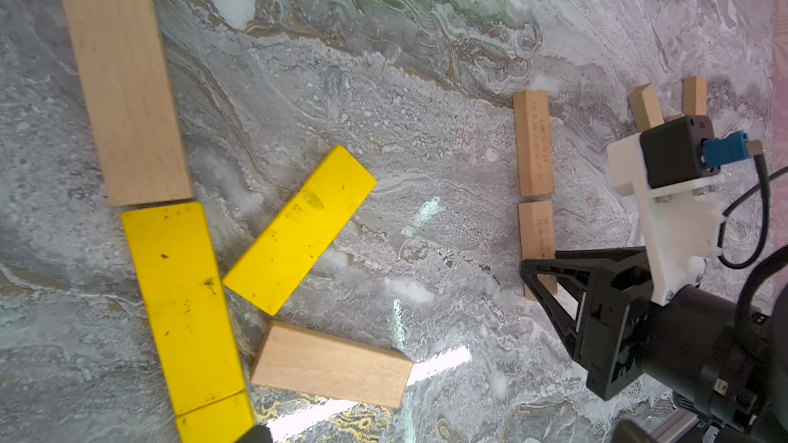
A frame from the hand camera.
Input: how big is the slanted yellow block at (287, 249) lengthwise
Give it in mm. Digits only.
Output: 89
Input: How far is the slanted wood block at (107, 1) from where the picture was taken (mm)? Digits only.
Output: 143
